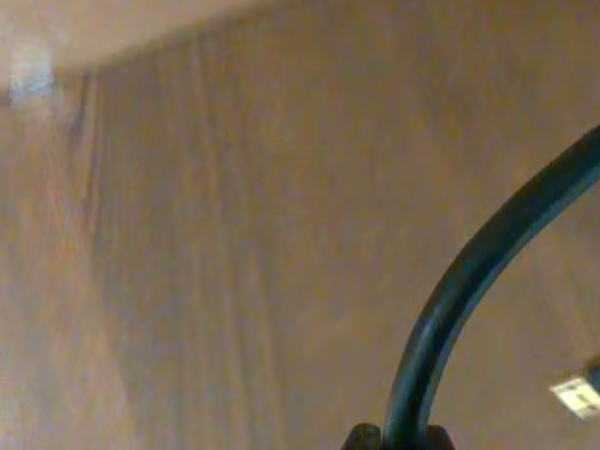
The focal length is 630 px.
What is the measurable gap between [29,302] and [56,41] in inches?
4.36

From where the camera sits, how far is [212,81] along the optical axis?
287 mm

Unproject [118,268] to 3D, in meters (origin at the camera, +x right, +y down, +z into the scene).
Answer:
(-0.073, 0.018, 0.275)

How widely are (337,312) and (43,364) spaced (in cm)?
12.1

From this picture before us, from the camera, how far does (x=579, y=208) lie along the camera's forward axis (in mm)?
241

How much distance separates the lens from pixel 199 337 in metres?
0.261

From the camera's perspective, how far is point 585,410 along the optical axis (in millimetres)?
223

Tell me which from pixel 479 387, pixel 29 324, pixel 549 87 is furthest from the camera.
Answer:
pixel 29 324

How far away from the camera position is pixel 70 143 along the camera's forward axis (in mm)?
293

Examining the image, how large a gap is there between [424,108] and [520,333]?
103 millimetres

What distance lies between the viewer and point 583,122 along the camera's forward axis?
0.249 m

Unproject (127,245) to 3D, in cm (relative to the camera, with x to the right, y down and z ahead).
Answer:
(-7.0, 0.9, 27.7)

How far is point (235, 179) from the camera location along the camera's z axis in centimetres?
27.4

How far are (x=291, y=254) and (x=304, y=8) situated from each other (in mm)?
113

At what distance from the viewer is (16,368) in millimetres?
274

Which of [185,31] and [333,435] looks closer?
[333,435]

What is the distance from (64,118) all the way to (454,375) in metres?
0.202

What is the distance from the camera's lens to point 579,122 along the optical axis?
0.249m

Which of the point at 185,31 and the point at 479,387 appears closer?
the point at 479,387

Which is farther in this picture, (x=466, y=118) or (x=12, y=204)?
(x=12, y=204)

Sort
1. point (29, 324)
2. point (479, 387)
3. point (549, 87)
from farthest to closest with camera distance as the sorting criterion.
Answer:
point (29, 324), point (549, 87), point (479, 387)

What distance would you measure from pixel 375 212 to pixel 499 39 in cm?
9.4

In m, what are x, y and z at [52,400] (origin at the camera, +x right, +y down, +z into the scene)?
(-0.097, 0.070, 0.268)
